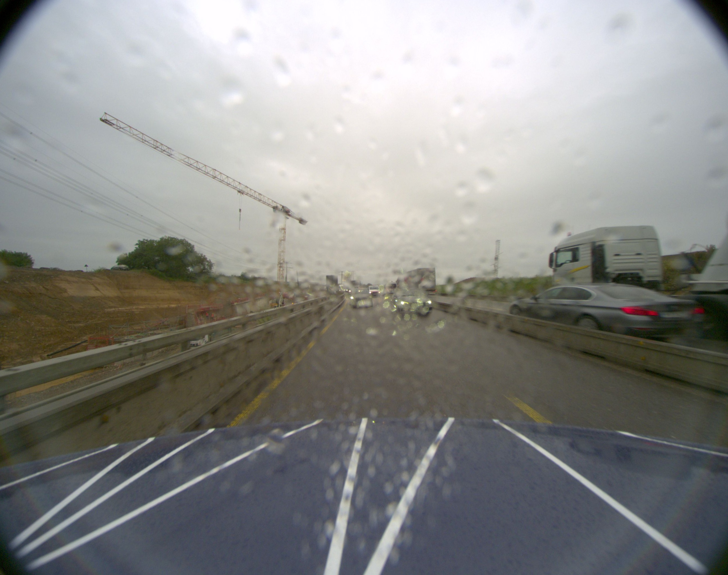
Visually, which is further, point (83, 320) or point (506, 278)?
point (83, 320)

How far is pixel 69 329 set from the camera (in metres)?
42.2

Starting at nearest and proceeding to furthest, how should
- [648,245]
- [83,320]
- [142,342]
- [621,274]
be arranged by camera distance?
[648,245], [621,274], [142,342], [83,320]

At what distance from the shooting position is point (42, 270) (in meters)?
53.4

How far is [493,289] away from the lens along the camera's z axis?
122 ft

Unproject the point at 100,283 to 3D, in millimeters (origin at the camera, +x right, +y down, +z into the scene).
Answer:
(-63349, -1502, 61231)

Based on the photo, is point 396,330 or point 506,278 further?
point 506,278

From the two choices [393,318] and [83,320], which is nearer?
[393,318]

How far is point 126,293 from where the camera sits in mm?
68091

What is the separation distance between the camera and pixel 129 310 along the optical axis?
5717cm

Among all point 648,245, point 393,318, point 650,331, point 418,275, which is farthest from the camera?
point 418,275

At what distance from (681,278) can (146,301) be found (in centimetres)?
9338

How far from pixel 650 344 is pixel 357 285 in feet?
167

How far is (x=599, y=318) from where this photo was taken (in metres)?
6.06

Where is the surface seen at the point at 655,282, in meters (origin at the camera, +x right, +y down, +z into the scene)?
(8.85, -0.24, 7.80)

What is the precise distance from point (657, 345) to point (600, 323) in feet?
3.87

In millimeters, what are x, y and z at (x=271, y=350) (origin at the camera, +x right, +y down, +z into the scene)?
(-1968, 1260, 5355)

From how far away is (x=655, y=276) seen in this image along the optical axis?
7892mm

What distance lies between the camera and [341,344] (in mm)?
7533

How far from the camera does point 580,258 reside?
31.2ft

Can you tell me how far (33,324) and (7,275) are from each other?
17.4 metres

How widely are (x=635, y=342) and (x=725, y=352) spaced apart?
129cm

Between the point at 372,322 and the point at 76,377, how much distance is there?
387 inches
